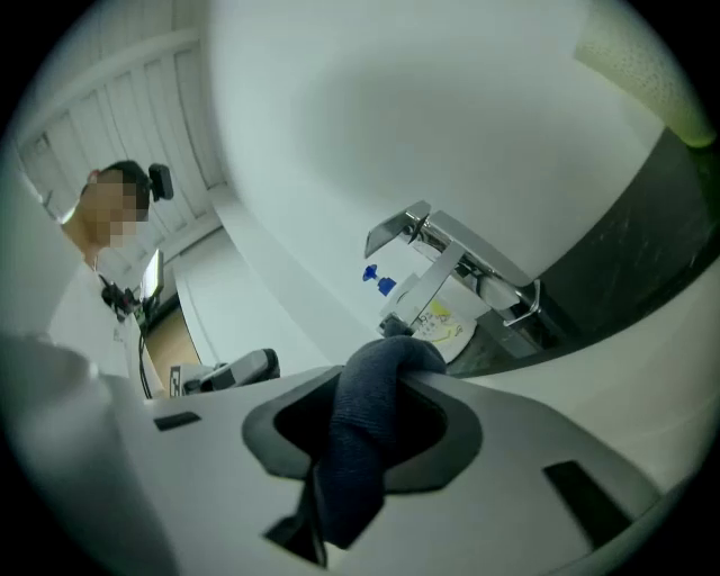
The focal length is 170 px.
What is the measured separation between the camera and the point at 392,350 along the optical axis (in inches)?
3.62

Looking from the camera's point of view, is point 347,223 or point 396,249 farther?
point 347,223

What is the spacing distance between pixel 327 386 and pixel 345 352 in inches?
22.72

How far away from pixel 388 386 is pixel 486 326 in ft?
0.728

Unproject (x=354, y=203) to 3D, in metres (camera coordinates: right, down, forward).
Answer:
(-0.013, -0.167, 0.330)

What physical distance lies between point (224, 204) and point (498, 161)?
1.637 metres

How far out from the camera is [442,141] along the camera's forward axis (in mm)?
158

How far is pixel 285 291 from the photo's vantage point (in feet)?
2.401

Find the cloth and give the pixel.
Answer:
[353,460]

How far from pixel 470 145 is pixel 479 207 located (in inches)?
2.98

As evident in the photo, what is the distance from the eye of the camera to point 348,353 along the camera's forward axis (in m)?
0.619

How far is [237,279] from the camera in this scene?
3.593ft

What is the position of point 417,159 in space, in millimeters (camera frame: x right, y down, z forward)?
(77, -171, 195)

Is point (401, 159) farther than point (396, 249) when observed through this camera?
No

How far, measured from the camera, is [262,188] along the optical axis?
2.050 feet

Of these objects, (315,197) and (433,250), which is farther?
(315,197)

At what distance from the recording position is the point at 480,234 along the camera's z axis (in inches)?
7.79

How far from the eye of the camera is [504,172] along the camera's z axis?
0.133 metres
